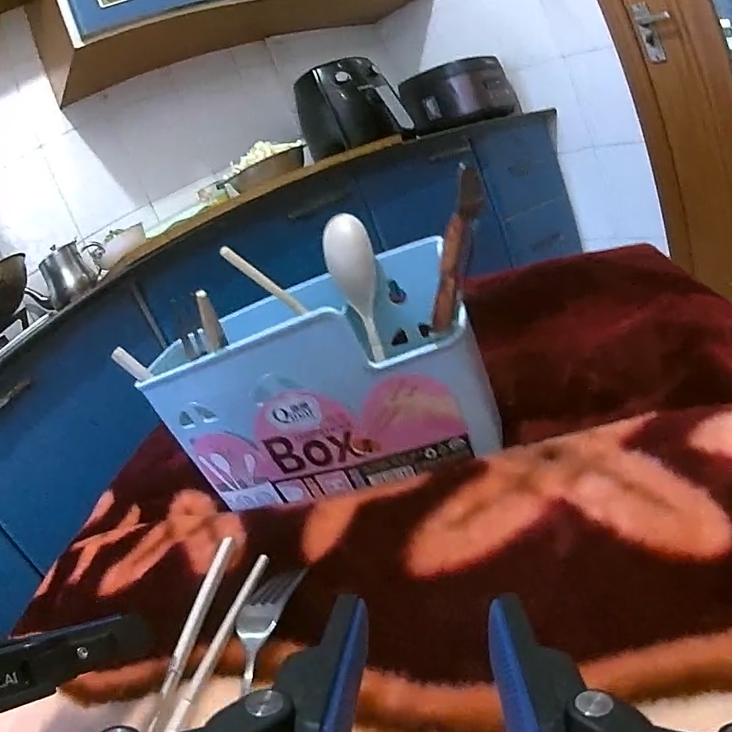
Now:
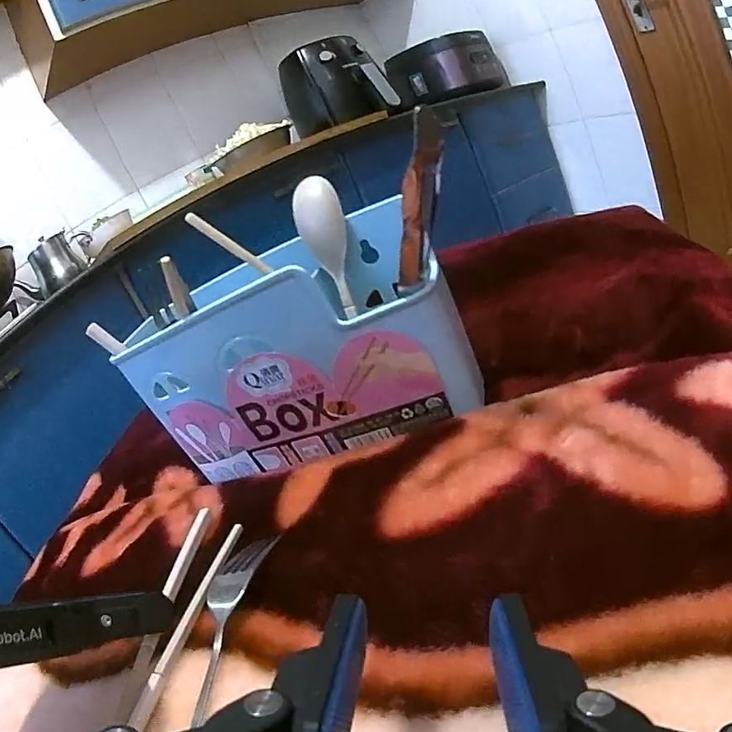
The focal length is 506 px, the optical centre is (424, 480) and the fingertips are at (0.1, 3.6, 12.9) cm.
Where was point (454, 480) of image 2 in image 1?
[478, 522]
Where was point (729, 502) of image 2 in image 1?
out of view
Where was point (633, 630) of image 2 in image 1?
[648, 668]
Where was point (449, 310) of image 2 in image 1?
[474, 354]
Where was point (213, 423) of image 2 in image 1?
[238, 454]
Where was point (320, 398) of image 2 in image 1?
[347, 436]
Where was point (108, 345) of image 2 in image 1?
[133, 370]
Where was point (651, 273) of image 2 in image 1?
[665, 320]
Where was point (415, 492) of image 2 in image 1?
[440, 532]
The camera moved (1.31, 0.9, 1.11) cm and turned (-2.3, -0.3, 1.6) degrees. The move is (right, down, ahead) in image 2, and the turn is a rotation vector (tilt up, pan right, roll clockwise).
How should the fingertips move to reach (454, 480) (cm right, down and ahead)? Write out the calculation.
Same point in image 1: (478, 522)
Lens distortion: small
With the camera's turn undone = (478, 522) rotated by (2.3, 0.3, -1.6) degrees = (481, 500)
Parallax in x = 481 - 454 = 27 px
Pixels from centre = 481 - 424 = 57 px
Depth = (focal length · move right - pixels from centre · move ahead) / parallax = (506 · 1.31 - 57 · 1.11) / 27 = (662.86 - 63.27) / 27 = 599.59 / 27 = 22.2 cm
Right of the camera = (x - centre x) · depth / focal length = (454 - 424) · 22.2 / 506 = 1.3 cm
Down from the camera = (y - centre y) · depth / focal length = (480 - 480) · 22.2 / 506 = 0.0 cm
Offset = (right, down, depth) - fingertips = (1.3, 0.0, 22.2) - (0.1, 3.6, 12.9) = (1.2, -3.6, 9.3) cm
Between the fingers? no
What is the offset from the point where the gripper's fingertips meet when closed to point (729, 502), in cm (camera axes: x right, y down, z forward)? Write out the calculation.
Same point in image 1: out of view, so can't triangulate
Depth by eye ≈ 15.0 cm
Right of the camera ≈ 10.4 cm
Down from the camera ≈ 0.7 cm
Offset = (right, down, depth) - fingertips = (10.4, 0.7, 15.0) - (0.1, 3.6, 12.9) = (10.3, -2.9, 2.1) cm
Between the fingers? no
